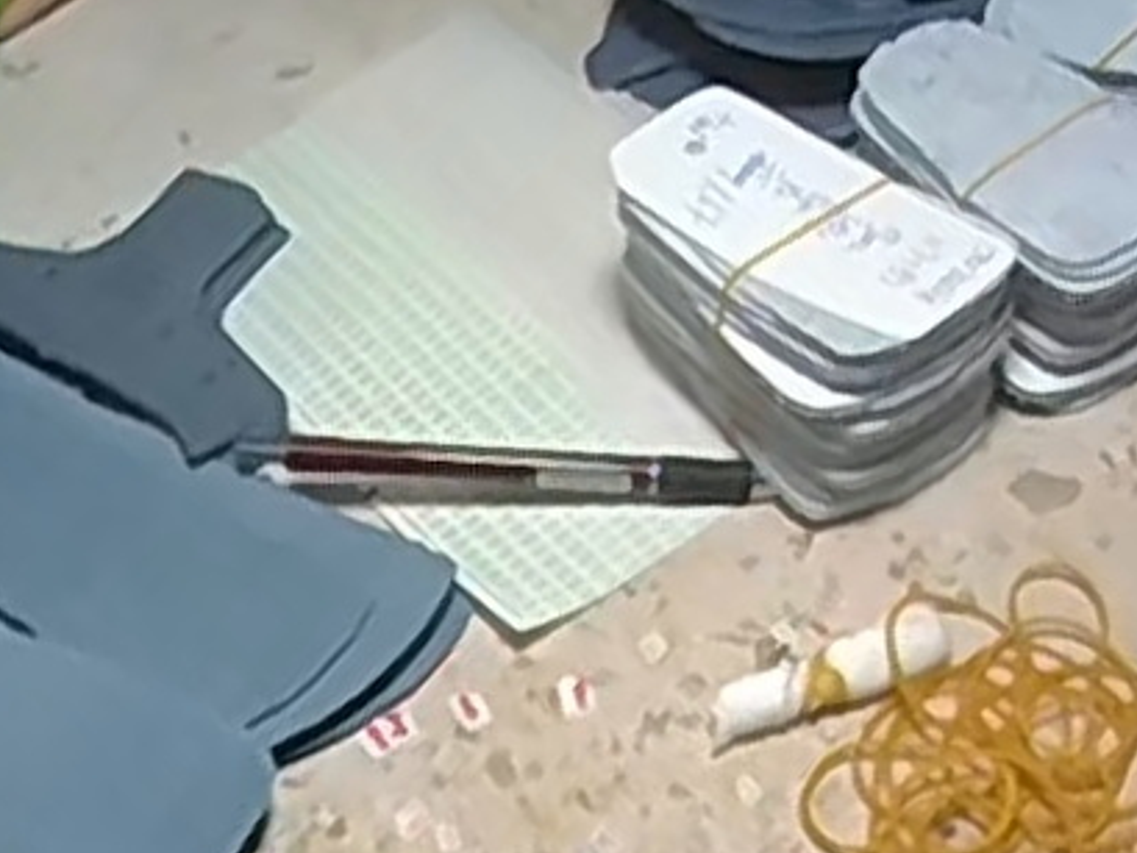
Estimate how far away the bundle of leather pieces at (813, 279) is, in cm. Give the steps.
Edges: (662, 109), (967, 456)
Physical span: about 12.3 cm
Apparent span = sqrt((967 - 662)^2 + (456 - 109)^2) = 462 px
Focal length: about 1910 px
Distance = focal length * physical span / apparent span = 1910 * 12.3 / 462 = 50.9 cm
